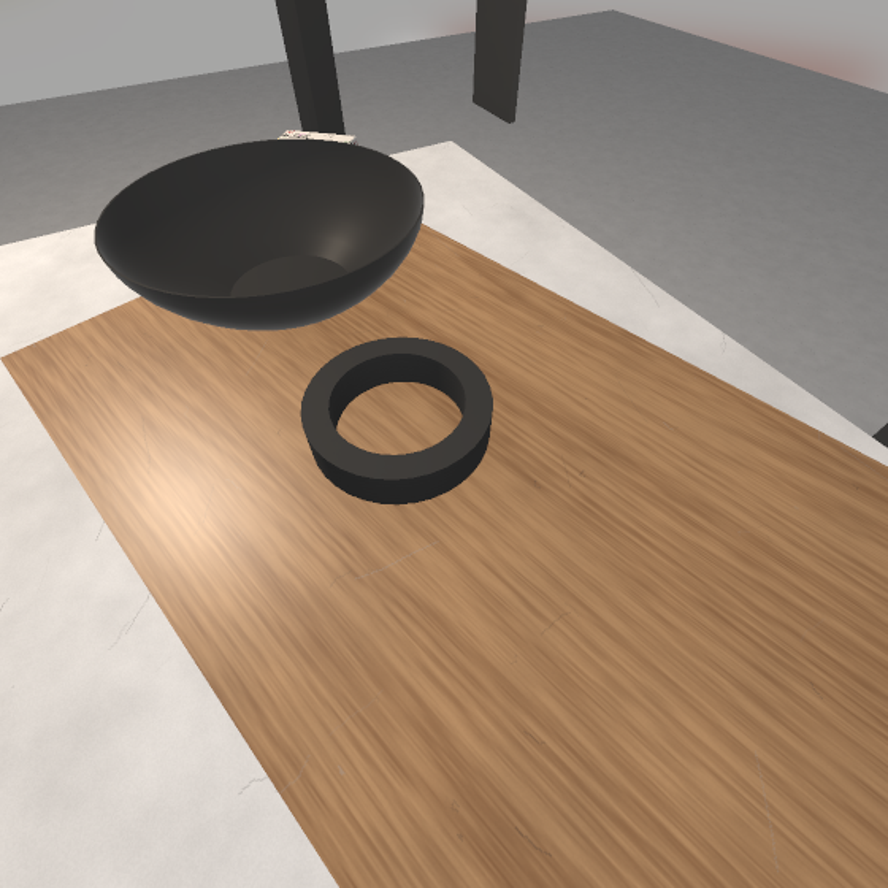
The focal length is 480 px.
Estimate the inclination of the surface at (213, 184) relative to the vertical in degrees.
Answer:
31°
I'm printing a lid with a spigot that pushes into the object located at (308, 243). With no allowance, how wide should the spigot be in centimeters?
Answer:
20 centimetres
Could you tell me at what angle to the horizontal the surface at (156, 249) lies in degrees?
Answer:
48°
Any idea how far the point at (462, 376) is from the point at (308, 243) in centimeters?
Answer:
21 centimetres
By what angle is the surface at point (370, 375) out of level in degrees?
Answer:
90°
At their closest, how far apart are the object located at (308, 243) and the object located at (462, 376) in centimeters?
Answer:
2 centimetres
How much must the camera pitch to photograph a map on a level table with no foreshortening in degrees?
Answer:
38°
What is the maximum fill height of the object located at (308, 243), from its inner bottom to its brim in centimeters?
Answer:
6 centimetres
